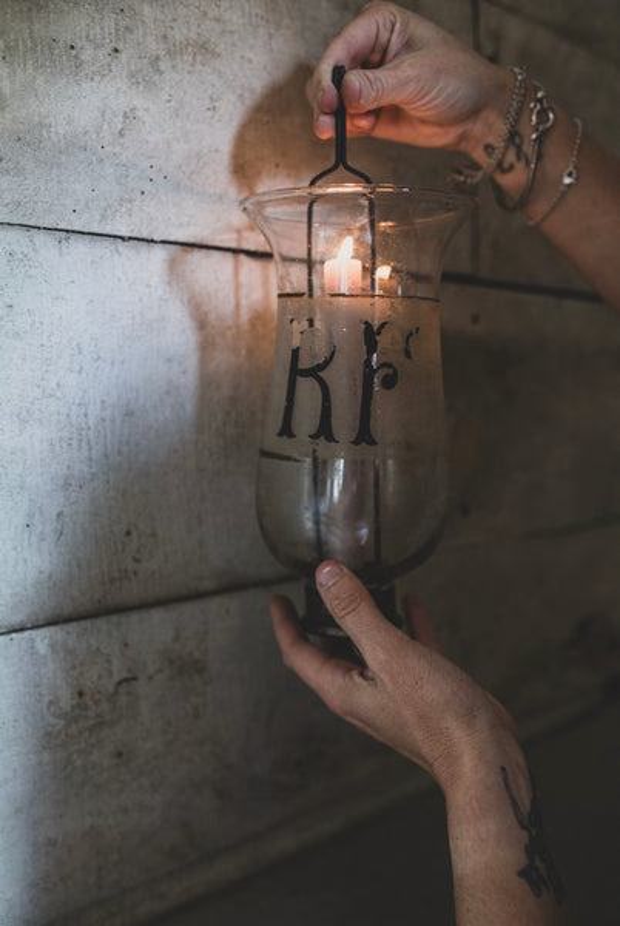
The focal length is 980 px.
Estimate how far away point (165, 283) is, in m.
0.565
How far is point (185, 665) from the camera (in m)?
0.599
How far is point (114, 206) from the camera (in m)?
0.543
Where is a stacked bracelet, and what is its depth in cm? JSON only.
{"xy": [535, 152], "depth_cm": 61.2}
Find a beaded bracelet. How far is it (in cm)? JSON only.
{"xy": [565, 178], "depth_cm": 61.5}
